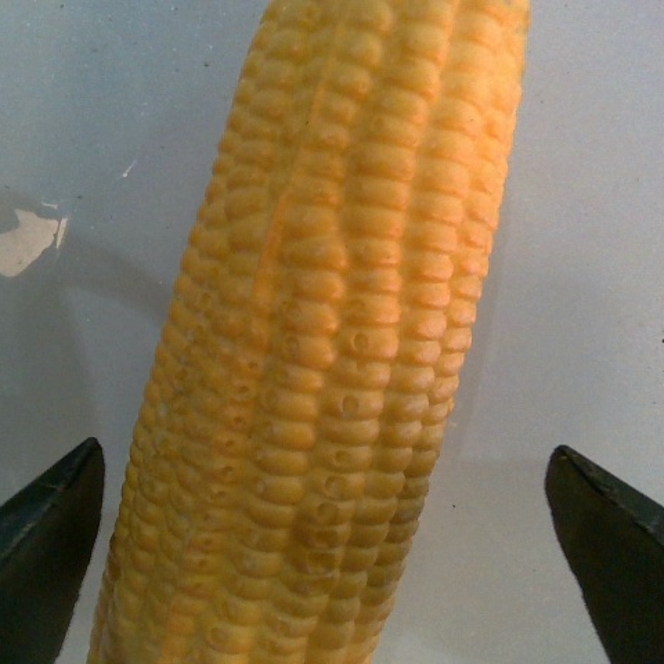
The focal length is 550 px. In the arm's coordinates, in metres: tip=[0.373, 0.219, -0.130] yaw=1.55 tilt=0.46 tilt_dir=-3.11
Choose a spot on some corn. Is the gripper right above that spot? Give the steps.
Corn: at (299, 394)
Going straight down, the gripper lands at: (323, 462)
Offset right in the image ≈ -0.005 m
Offset up in the image ≈ 0.017 m
Image right, in the arm's axes = (cos(yaw), sin(yaw)) = (cos(1.55), sin(1.55)) = (0.021, 1.000)
Image up, in the arm's axes = (-sin(yaw), cos(yaw)) = (-1.000, 0.021)
Move = offset right × image right + offset up × image up = -0.005 × (0.021, 1.000) + 0.017 × (-1.000, 0.021) = (-0.017, -0.005) m
Goal = tip + move = (0.373, 0.219) + (-0.017, -0.005) = (0.356, 0.214) m
Distance to move = √((-0.017)² + (-0.005)²) = 0.018 m
Lined up (within 0.02 m)? 0.018 < 0.02, so yes
